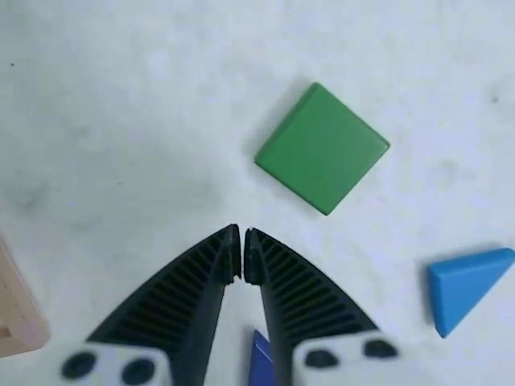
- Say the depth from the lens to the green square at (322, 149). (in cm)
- 13.5 centimetres
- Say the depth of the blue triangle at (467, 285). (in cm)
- 15.4 centimetres
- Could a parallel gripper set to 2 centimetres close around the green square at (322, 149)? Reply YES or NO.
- NO
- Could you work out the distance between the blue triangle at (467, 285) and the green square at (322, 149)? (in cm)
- 8.7 centimetres
